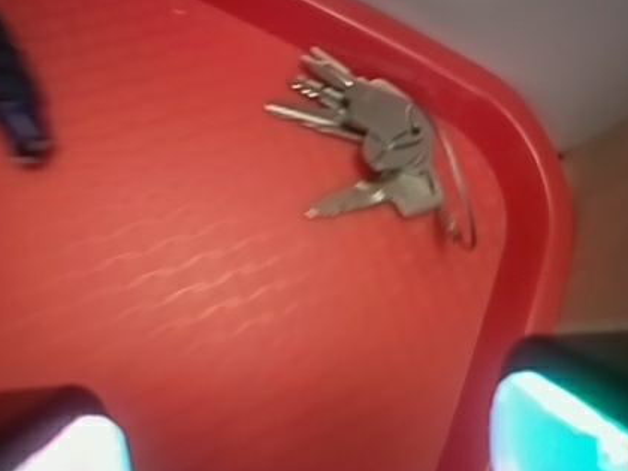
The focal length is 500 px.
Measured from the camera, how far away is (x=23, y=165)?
0.150 meters

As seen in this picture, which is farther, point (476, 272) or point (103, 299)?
point (476, 272)

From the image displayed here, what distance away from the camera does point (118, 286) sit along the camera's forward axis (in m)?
0.148

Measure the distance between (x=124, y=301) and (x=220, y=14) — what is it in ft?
0.355

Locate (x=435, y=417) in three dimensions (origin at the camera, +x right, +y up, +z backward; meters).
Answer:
(0.041, -0.061, -0.162)

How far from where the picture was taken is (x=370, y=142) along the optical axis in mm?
170

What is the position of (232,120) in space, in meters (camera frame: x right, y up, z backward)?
(-0.028, 0.040, -0.170)

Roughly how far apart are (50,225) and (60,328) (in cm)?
3.2

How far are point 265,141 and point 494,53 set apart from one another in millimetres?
89

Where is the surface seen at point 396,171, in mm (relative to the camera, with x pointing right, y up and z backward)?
(29, 23, -175)

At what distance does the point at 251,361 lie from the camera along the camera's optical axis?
0.152 meters

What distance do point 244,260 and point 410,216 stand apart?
6.1cm

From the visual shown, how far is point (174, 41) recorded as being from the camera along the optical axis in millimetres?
172

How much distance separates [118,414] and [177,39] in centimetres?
12.6

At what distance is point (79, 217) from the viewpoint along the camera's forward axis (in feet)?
0.493

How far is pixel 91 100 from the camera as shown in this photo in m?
0.160

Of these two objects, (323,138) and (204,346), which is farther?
(323,138)

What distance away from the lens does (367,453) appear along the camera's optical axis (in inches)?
6.06

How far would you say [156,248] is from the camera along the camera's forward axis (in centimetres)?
15.4
